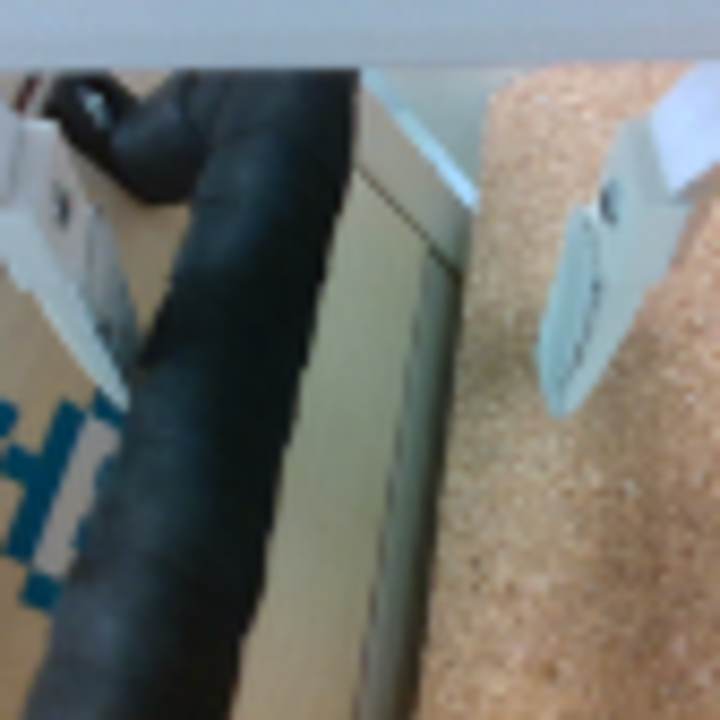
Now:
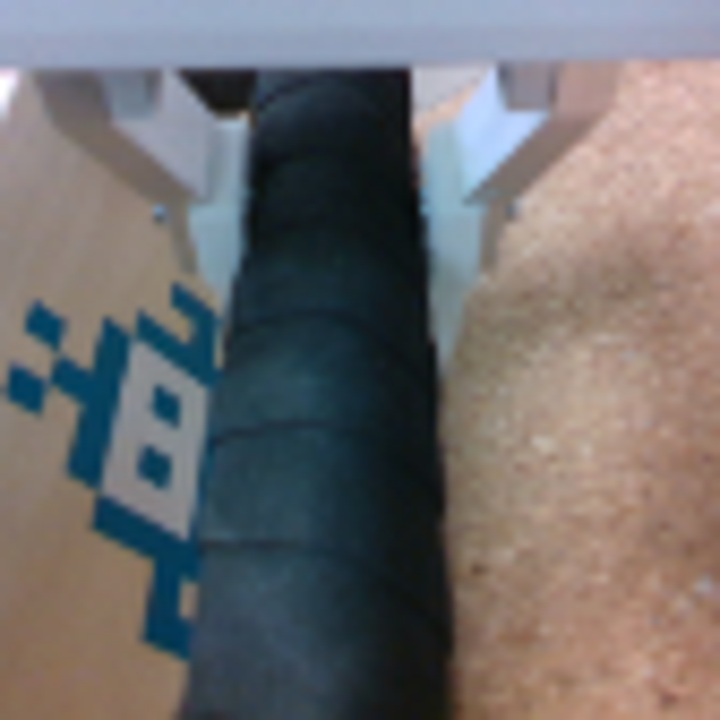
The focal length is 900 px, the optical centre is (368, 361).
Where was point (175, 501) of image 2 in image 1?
hidden
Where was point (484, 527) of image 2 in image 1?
[523, 549]
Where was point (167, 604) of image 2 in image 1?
hidden
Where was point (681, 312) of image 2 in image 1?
out of view
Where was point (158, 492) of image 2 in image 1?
hidden
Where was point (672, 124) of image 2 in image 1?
out of view
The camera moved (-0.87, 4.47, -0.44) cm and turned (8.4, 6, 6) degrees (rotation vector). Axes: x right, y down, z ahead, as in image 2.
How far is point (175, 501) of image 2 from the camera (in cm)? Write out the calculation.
In image 1: hidden, so can't triangulate
Estimated depth ~ 24.7 cm
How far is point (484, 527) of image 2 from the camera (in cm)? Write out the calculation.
In image 1: (523, 549)
Lens distortion: small
Corrected for the turn = (523, 549) rotated by (-8.4, -6, -6) degrees = (458, 675)
Shift in y = 675 - 527 = 148 px
Pixels from centre = 675 - 361 = 314 px
Depth = (focal length * move down - pixels from centre * move ahead) / shift = (900 * 4.47 - 314 * (-0.44)) / 148 = (4023 - (-138.16)) / 148 = 4161.16 / 148 = 28.1 cm
